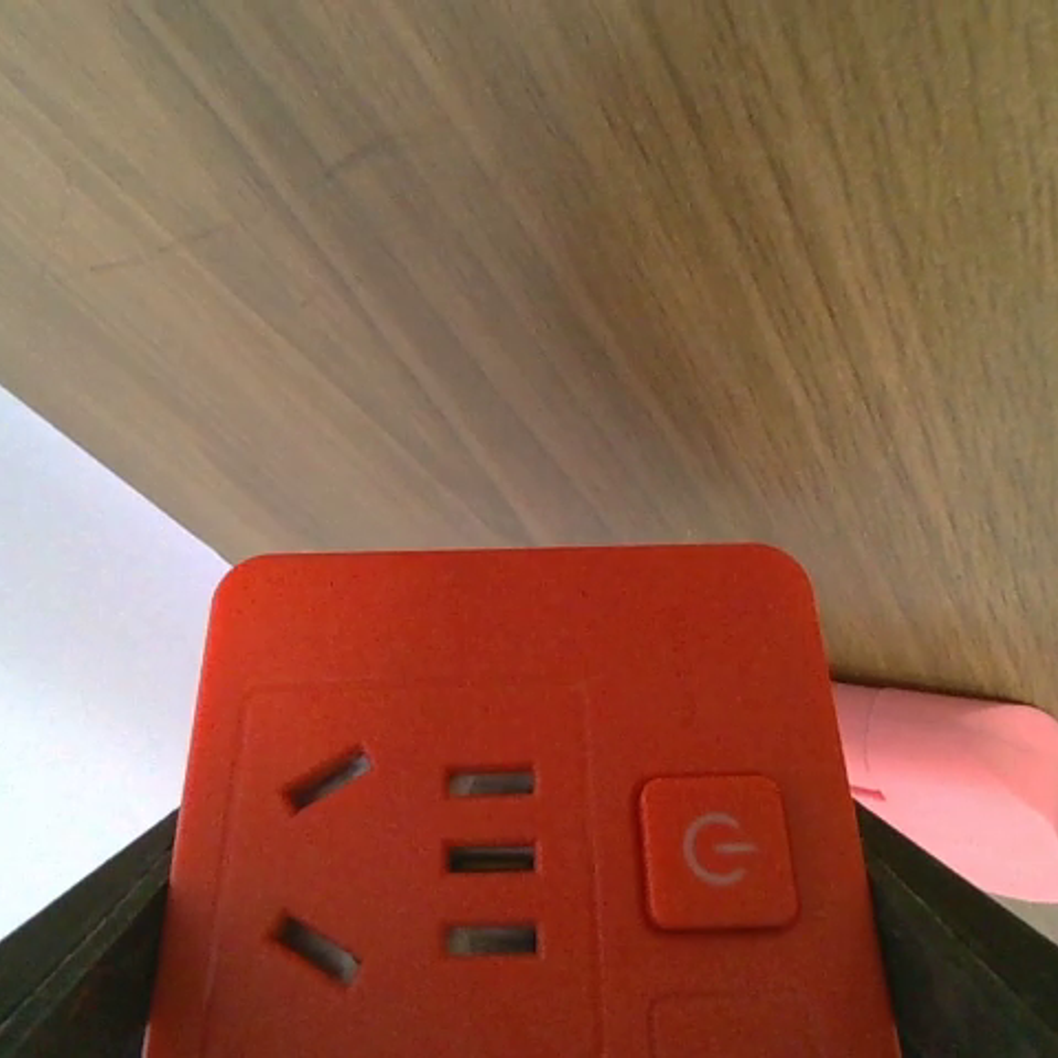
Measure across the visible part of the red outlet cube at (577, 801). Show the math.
Actual size ≈ 5.5 cm
Edge pixels: (184, 801), (851, 801)
Apparent size = 851 - 184 = 667 px
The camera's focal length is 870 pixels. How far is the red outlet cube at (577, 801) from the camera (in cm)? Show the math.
Depth = focal length * actual size / apparent size = 870 * 5.5 / 667 = 7.2 cm
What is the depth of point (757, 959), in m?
0.065
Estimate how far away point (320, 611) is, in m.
0.077
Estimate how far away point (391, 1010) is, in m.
0.064
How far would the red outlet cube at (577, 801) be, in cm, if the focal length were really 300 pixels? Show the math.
Depth = focal length * actual size / apparent size = 300 * 5.5 / 667 = 2.5 cm
